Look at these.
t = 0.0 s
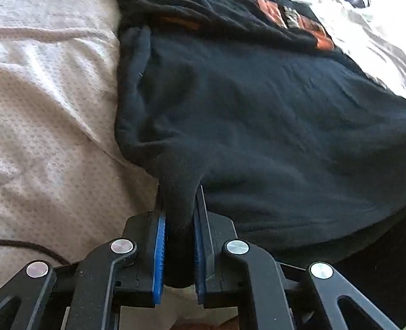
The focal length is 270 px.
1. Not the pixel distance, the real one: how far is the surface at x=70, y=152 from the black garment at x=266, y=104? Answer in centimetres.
18.5 cm.
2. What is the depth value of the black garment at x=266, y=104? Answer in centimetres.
25.9 cm.
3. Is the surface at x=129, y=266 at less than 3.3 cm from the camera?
No.
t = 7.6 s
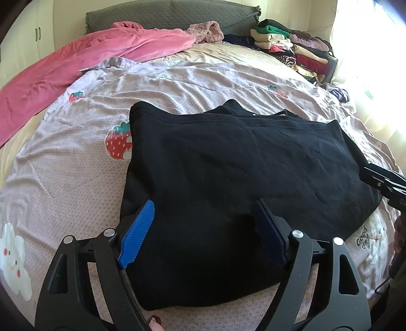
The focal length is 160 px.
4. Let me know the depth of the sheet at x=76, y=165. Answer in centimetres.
15.9 cm.
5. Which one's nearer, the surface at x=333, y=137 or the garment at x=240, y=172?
The garment at x=240, y=172.
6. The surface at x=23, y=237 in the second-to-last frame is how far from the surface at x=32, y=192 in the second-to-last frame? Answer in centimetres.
3.1 cm.
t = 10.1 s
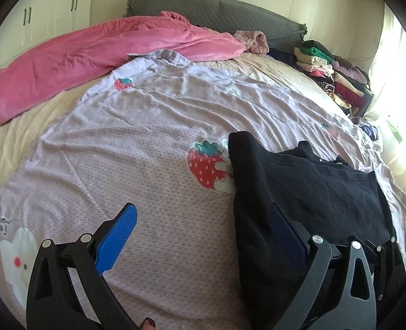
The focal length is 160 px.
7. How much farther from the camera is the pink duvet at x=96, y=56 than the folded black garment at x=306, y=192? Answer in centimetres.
20.1 cm.
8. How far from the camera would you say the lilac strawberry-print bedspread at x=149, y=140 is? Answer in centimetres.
20.7 cm.
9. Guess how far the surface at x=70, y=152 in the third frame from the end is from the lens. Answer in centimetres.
17.1 cm.
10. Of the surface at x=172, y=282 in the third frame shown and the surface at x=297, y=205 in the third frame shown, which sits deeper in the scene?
The surface at x=297, y=205 in the third frame shown.
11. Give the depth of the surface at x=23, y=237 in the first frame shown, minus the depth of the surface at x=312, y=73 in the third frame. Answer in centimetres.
-99.4 cm.
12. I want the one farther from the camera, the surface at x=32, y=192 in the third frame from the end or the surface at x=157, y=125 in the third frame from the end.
The surface at x=157, y=125 in the third frame from the end.
